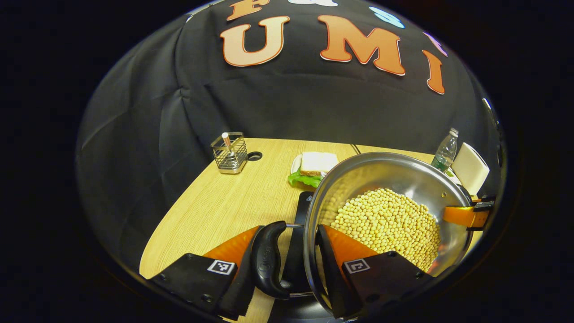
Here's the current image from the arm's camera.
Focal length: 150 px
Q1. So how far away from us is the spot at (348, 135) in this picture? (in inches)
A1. 21.2 in.

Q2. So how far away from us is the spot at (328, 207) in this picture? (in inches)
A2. 6.6 in.

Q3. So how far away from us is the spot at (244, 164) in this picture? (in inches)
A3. 18.7 in.

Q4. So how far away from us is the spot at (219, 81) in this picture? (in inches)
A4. 18.5 in.

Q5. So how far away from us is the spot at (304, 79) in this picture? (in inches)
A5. 16.7 in.

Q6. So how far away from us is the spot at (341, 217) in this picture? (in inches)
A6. 6.8 in.

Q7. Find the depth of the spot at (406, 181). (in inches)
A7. Close to 7.0 in.

